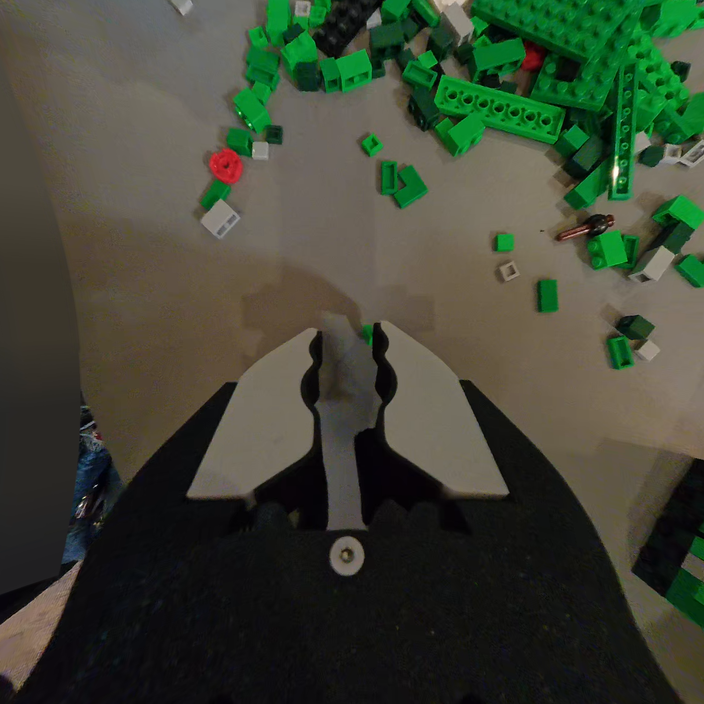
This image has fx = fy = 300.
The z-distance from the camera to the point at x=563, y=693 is 3.7cm.
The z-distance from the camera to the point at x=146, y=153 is 15.8cm.
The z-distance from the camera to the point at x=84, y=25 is 15.8cm.
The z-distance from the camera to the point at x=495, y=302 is 15.3cm.
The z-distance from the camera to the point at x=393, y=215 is 15.5cm.
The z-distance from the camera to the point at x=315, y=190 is 15.6cm.
